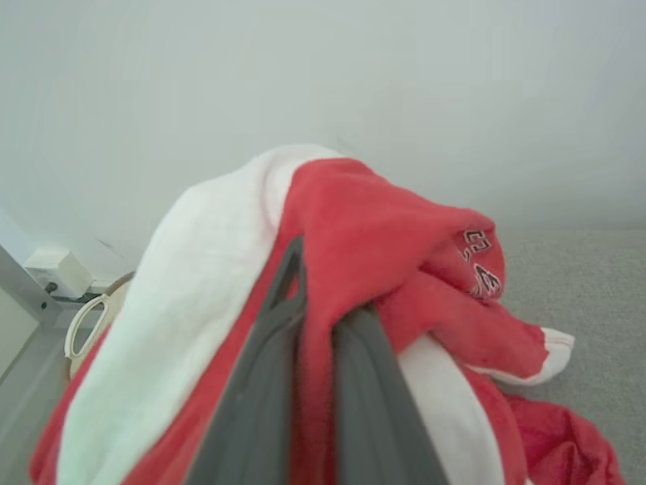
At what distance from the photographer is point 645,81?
32.5cm

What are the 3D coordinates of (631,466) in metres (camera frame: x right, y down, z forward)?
(0.142, 0.103, 0.193)

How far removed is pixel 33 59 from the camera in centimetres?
40.0

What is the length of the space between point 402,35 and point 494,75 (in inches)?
3.39

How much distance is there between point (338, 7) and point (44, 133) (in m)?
0.379

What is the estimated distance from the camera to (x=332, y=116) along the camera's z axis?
39.0cm

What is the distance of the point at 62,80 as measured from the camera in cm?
41.1

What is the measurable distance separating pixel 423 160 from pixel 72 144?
40.7 cm

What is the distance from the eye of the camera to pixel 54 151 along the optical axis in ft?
1.563

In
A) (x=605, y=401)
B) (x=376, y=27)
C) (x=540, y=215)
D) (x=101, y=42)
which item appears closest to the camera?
(x=605, y=401)

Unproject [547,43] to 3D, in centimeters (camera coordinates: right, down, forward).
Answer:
(18.2, -16.1, 31.8)

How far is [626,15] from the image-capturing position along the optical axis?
0.970 feet

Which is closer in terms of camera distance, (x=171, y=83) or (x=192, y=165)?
(x=171, y=83)

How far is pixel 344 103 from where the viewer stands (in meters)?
0.379

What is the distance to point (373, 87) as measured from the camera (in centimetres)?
36.5

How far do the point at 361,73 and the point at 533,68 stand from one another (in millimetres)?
145

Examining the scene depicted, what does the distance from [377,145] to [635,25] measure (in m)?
0.225

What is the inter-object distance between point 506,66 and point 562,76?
4.7 centimetres

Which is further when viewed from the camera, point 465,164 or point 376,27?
point 465,164

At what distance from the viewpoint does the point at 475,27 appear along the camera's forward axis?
1.048ft

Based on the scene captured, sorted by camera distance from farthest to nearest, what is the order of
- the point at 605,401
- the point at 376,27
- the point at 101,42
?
the point at 101,42
the point at 376,27
the point at 605,401

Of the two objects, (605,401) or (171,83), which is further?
(171,83)

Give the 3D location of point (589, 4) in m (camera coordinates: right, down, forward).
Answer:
(0.204, -0.181, 0.295)
